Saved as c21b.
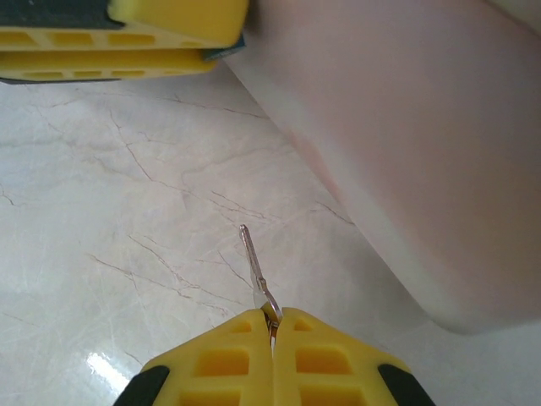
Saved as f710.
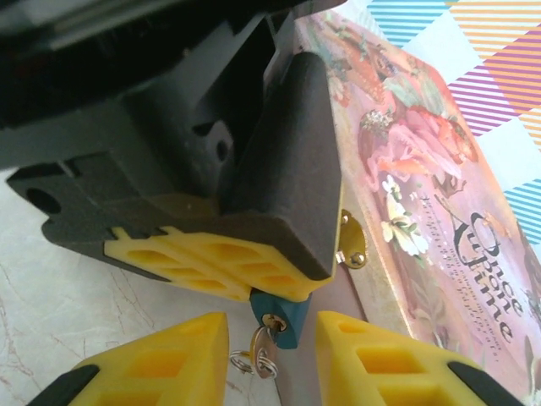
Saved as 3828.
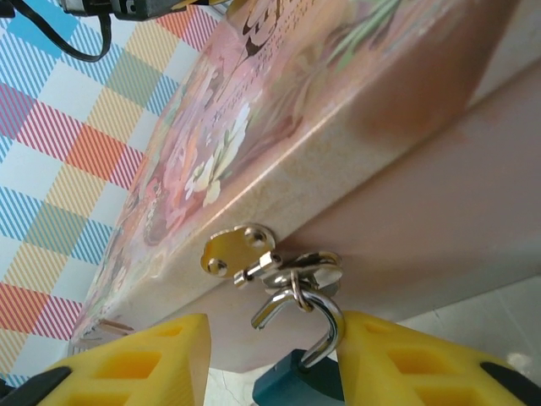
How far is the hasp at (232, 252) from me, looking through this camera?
about 7.5 centimeters

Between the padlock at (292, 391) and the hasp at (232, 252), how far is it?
about 4.7 centimeters

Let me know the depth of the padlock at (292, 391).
about 9.2 centimeters

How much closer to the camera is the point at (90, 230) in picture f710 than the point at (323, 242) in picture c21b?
8.4 centimeters

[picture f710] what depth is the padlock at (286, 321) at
about 9.4 centimeters

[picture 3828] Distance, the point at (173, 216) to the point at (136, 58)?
about 71.7 centimeters

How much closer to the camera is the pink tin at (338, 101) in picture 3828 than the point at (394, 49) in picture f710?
17.1 centimeters

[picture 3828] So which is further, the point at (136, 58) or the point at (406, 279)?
the point at (136, 58)

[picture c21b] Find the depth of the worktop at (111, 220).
about 17.6 centimeters

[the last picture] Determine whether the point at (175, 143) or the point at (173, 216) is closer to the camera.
the point at (173, 216)

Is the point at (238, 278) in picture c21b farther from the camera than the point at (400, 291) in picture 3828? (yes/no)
yes

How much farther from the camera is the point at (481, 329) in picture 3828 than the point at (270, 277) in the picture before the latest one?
2.4 centimeters

